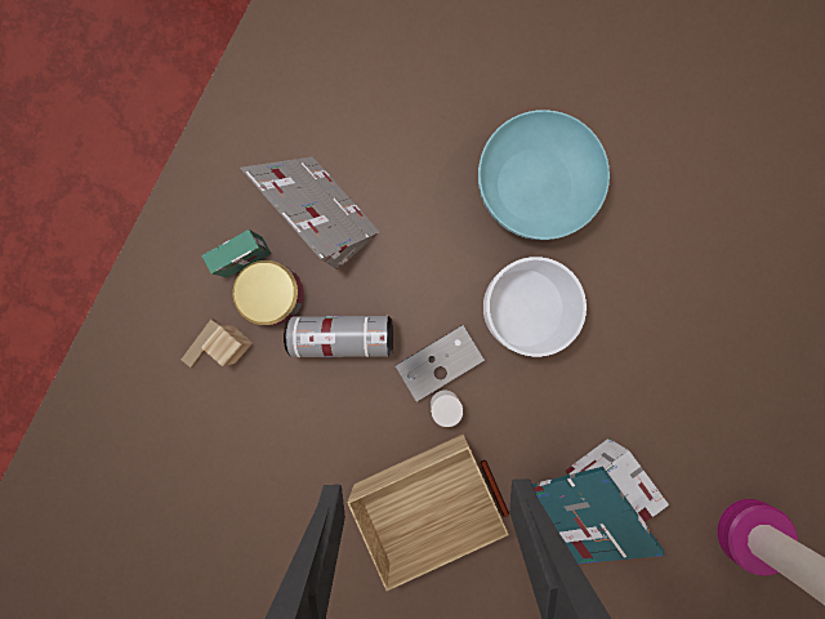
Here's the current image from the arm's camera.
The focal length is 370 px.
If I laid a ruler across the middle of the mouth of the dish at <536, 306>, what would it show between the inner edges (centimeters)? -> 11.5
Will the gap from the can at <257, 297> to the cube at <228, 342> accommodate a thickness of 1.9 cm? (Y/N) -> Y
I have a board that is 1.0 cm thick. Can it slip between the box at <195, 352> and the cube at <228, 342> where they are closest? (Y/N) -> N
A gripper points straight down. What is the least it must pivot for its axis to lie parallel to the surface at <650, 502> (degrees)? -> 90
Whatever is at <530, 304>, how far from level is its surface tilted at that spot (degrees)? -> 0
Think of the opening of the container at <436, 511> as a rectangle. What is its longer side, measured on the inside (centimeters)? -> 15.9
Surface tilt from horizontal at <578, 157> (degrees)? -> 37
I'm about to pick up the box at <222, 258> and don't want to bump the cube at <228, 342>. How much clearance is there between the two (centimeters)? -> 6.7
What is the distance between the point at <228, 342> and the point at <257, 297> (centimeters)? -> 6.8
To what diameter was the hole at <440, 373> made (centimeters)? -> 1.8
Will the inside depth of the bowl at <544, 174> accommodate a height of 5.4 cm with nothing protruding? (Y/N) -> N
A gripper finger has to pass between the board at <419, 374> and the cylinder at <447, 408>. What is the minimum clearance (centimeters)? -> 0.6
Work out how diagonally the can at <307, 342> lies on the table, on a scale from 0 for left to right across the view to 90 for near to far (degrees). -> 1
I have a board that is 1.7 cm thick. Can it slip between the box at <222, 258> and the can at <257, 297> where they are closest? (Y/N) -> N
